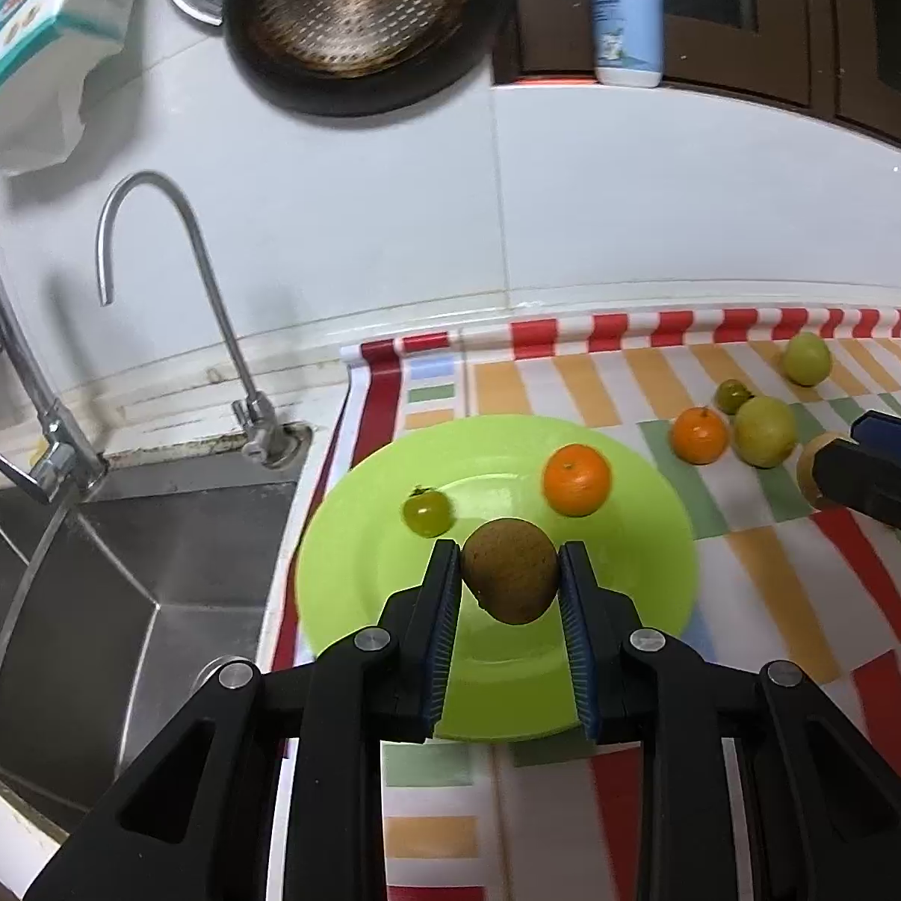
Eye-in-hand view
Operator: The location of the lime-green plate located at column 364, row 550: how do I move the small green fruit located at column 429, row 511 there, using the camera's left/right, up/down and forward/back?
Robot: left by 3.9 cm / down by 2.4 cm / back by 0.1 cm
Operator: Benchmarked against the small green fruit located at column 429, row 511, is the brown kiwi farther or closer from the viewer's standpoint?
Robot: closer
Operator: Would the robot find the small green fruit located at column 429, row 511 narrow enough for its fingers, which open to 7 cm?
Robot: yes
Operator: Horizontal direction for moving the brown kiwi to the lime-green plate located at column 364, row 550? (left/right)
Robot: left
